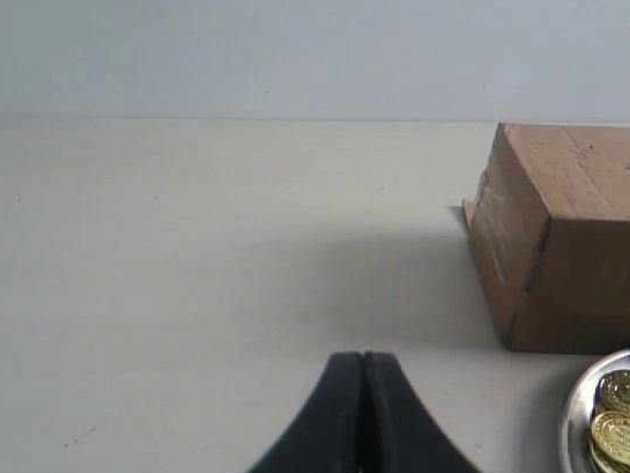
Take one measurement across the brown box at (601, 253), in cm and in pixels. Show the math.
True span ~ 16.2 cm
Endpoints: (601, 127), (601, 352)
Apparent span = 352 - 127 = 225 px
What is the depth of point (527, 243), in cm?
34.0
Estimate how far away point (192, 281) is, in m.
0.419
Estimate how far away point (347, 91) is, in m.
0.664
